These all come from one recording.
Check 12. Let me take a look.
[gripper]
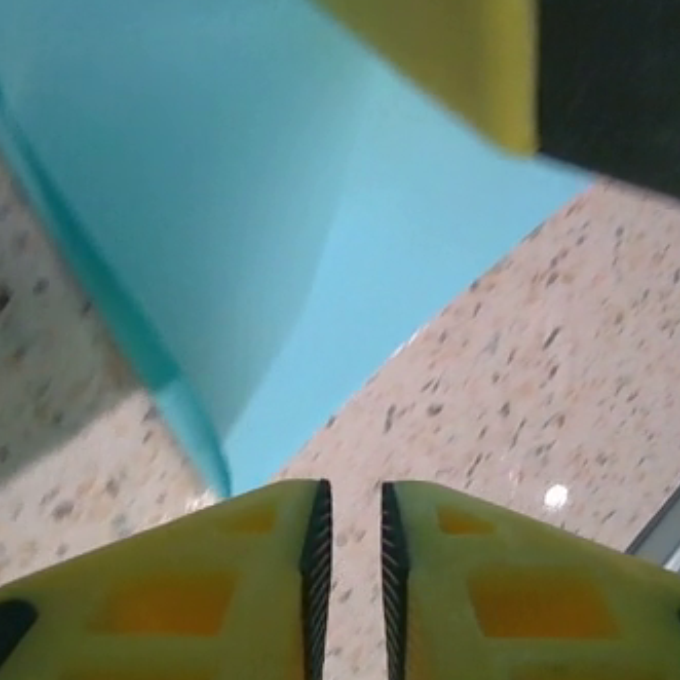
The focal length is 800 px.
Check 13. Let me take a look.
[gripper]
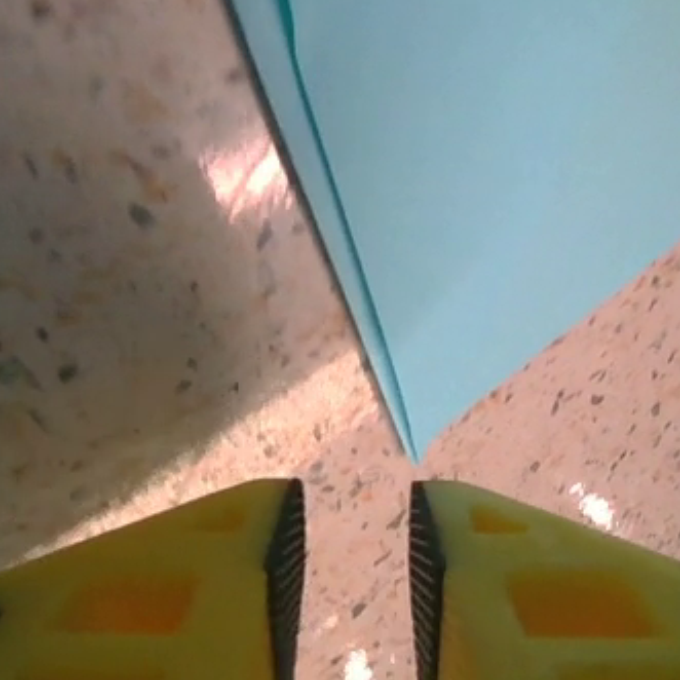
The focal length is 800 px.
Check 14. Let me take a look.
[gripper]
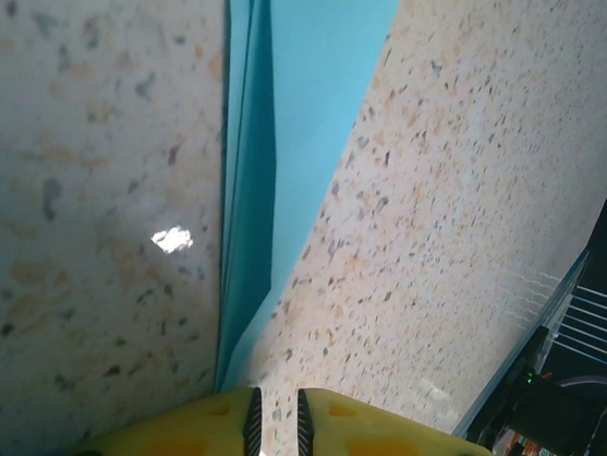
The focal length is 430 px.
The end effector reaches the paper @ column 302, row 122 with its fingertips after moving 0.4 centimetres to the right, 5.9 centimetres up and 1.2 centimetres forward.
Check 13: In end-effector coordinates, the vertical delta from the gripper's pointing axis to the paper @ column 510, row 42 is 4.7 centimetres up.
